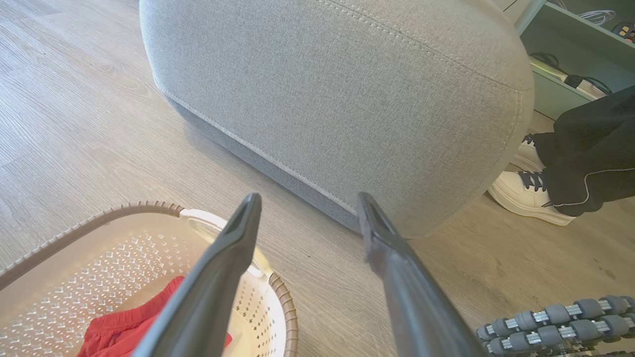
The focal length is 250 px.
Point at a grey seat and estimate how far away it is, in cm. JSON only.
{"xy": [347, 99], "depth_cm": 26.7}
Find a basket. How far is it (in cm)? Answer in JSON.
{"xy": [75, 258], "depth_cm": 22.2}
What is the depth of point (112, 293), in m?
0.27
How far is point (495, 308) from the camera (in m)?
0.44
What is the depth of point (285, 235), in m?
0.43
